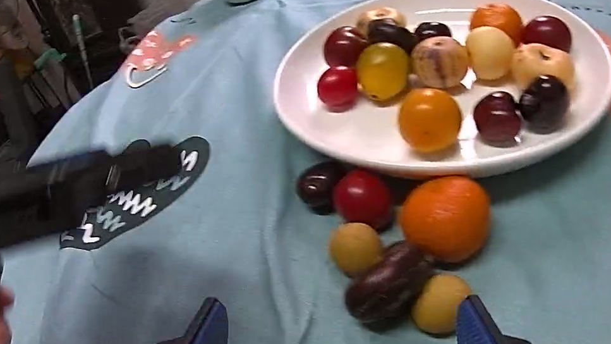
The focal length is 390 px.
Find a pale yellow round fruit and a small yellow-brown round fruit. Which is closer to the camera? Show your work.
Pale yellow round fruit: at (491, 50), depth ≈ 24.3 cm
Small yellow-brown round fruit: at (435, 310), depth ≈ 15.7 cm
Compare the depths: 15.7 < 24.3
Answer: small yellow-brown round fruit
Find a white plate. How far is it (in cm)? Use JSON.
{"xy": [361, 136], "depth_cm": 25.9}
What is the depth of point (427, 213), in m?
0.175
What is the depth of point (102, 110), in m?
0.412
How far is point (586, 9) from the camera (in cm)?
32.3
